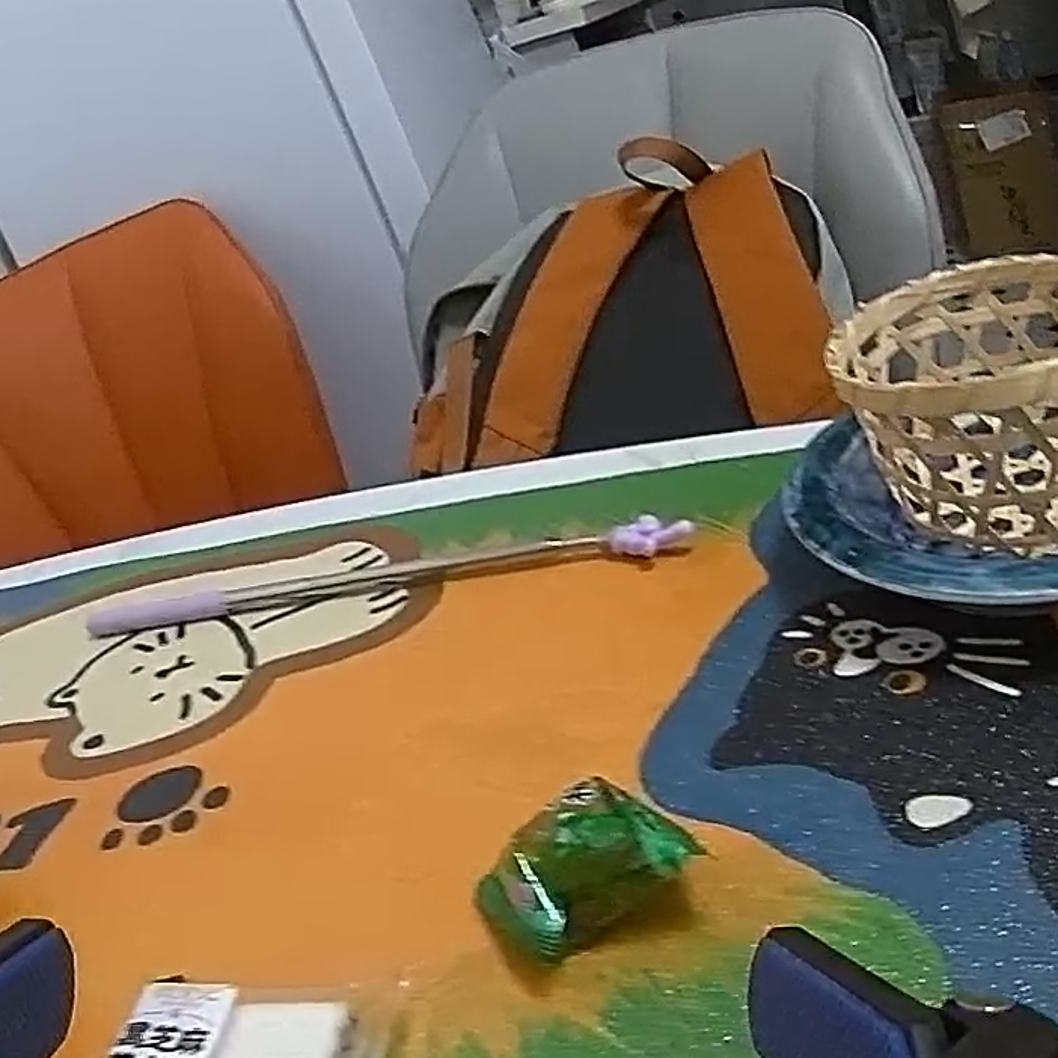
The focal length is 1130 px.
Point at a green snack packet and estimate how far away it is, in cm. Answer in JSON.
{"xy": [593, 855], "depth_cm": 26.9}
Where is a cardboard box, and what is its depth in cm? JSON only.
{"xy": [1002, 154], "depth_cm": 224.7}
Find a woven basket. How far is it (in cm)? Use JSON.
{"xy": [1002, 392], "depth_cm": 27.2}
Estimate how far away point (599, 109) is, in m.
0.850
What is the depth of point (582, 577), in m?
0.443
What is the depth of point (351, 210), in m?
1.125
